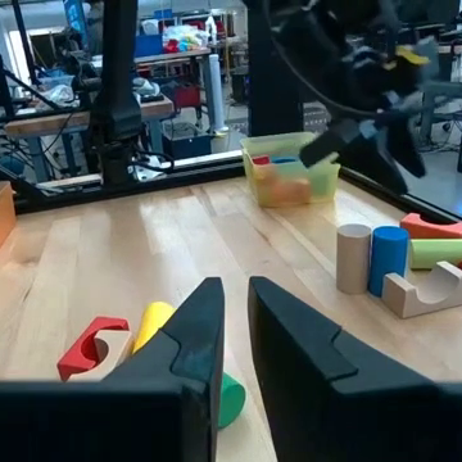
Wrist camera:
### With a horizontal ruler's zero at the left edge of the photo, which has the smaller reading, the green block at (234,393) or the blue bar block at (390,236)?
The green block

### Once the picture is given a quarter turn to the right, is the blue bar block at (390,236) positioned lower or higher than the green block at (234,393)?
Lower

